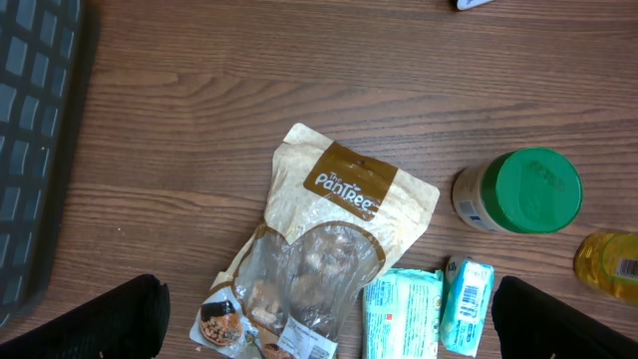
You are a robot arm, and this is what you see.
[request] How long would a straight line from the spot at (26, 298) to the spot at (20, 80) be, in inches?
[reply] It comes to 7.4 inches.
[request] What's the depth to the spot at (328, 119), in inches?
[reply] Close to 13.2 inches.
[request] Would you say the spot at (159, 103) lies more than 6.9 inches from where the camera is? Yes or no?
[reply] Yes.
[request] Say the depth of the spot at (26, 298). [inches]
[reply] Its depth is about 11.1 inches.
